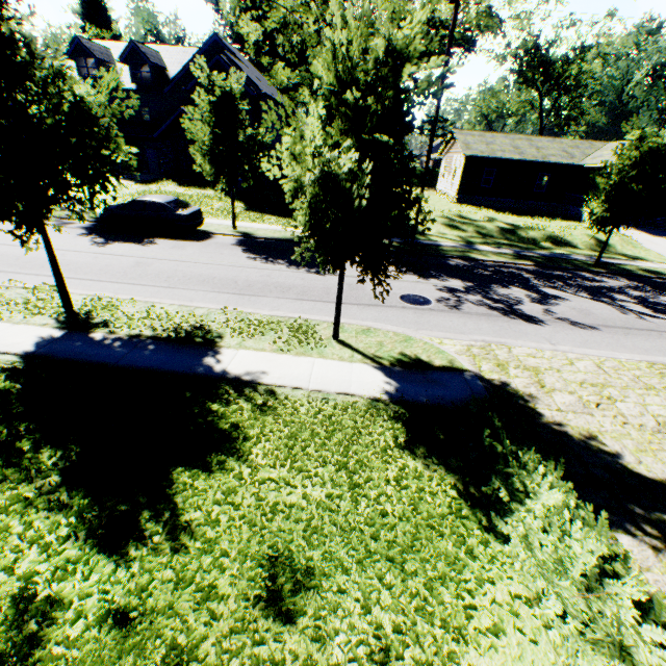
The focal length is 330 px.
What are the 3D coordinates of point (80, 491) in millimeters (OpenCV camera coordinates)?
(-3129, 1968, 4129)

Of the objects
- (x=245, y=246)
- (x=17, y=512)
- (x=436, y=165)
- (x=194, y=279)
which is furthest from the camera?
(x=436, y=165)

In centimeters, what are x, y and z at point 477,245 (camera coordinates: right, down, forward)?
(855, -522, 1977)

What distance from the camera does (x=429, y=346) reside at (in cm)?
848

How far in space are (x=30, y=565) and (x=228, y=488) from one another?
76.1 inches

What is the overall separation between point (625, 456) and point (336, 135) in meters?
7.16

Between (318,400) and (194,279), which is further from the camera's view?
(194,279)

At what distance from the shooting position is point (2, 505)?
3.81 metres

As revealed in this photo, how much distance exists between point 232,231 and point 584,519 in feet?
59.3

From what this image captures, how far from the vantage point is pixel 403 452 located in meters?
5.21

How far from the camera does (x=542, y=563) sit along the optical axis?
3404 mm

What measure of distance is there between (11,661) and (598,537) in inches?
216

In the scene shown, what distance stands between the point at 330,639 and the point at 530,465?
3.24m

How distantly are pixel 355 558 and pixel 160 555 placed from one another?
80.7 inches

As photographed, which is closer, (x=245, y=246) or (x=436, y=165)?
(x=245, y=246)

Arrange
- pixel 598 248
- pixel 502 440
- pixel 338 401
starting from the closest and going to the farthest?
pixel 502 440 → pixel 338 401 → pixel 598 248

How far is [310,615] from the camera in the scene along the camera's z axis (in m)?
3.03

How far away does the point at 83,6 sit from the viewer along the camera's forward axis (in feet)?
165

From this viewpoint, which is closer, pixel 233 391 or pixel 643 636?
pixel 643 636

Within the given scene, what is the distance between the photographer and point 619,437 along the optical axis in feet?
20.1

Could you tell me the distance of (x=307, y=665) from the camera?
2.68 m

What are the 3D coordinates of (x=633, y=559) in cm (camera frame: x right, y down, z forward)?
(355, 267, 393)

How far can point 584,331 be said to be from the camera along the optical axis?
1022 cm
